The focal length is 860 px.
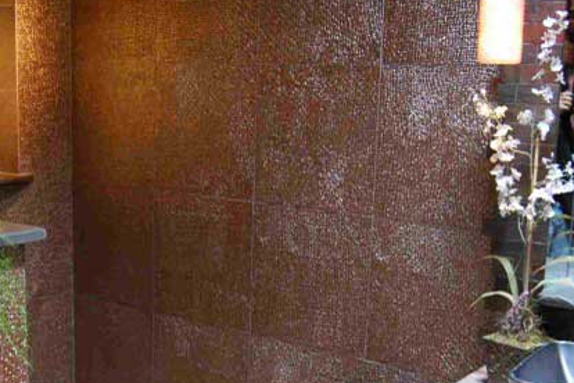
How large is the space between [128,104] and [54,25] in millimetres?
480

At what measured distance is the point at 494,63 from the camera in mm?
2449

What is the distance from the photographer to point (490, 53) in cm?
242

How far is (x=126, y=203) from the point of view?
3.55 meters

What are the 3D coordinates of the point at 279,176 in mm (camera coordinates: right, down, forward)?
(-28, -50, 3097)

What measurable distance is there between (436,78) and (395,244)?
544mm

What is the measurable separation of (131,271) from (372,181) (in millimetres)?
1211

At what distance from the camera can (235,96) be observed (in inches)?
125

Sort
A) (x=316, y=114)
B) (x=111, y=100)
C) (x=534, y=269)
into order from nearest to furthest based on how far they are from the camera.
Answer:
(x=534, y=269)
(x=316, y=114)
(x=111, y=100)

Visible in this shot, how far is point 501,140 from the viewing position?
2.45m

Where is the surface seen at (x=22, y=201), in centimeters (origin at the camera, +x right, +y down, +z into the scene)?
(-109, 4, 355)

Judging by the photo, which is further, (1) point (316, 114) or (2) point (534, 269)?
(1) point (316, 114)

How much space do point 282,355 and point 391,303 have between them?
51 centimetres

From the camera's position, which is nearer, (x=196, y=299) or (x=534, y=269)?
(x=534, y=269)

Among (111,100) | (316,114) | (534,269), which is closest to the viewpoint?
(534,269)

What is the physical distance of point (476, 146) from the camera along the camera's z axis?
2.66m

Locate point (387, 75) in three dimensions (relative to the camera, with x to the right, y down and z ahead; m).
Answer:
(0.32, -0.37, 2.83)

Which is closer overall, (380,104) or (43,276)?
(380,104)

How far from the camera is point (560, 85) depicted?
2.46 metres

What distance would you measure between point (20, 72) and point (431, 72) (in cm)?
170

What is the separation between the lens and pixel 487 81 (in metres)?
2.63

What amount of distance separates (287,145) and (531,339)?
3.72 ft

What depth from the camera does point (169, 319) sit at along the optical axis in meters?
3.44
